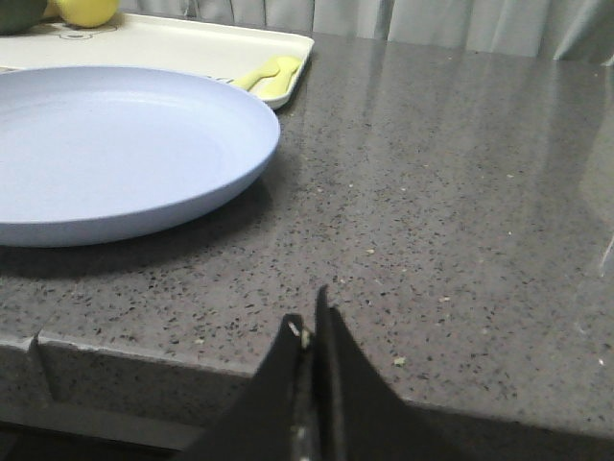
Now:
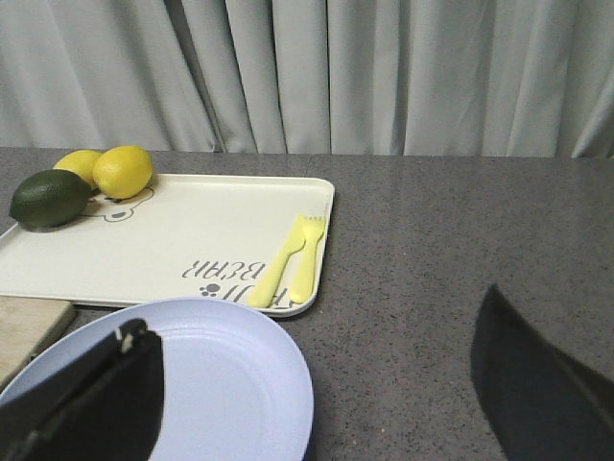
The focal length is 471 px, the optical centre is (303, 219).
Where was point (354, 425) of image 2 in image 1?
[320, 181]
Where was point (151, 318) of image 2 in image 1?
[101, 81]
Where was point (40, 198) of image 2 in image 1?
out of view
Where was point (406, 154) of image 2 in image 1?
[390, 39]
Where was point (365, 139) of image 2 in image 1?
[349, 18]
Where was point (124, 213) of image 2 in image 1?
[81, 36]
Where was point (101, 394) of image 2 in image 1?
on the gripper
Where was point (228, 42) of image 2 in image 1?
out of view
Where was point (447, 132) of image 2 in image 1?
[434, 18]
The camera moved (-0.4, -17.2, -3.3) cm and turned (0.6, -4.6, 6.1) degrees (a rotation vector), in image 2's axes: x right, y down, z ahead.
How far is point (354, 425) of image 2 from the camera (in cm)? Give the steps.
In image 1: (320, 181)
Lens distortion: small
Without the rotation = (320, 181) rotated by (-0.6, 4.6, -6.1) degrees = (354, 182)
Shift in y = 182 - 425 = -243 px
Pixels from centre = 182 - 219 = -37 px
Depth = (focal length * move down - pixels from centre * move ahead) / shift = (471 * (-17.2) - (-37) * (-3.3)) / (-243) = (-8101.2 - 122.1) / (-243) = -8223.3 / (-243) = 33.8 cm
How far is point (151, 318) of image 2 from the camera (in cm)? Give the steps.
In image 1: (101, 81)
Lens distortion: small
Without the rotation = (101, 81) rotated by (-0.6, 4.6, -6.1) degrees = (132, 110)
Shift in y = 110 - 318 = -208 px
Pixels from centre = 110 - 219 = -109 px
Depth = (focal length * move down - pixels from centre * move ahead) / shift = (471 * (-17.2) - (-109) * (-3.3)) / (-208) = (-8101.2 - 359.7) / (-208) = -8460.9 / (-208) = 40.7 cm
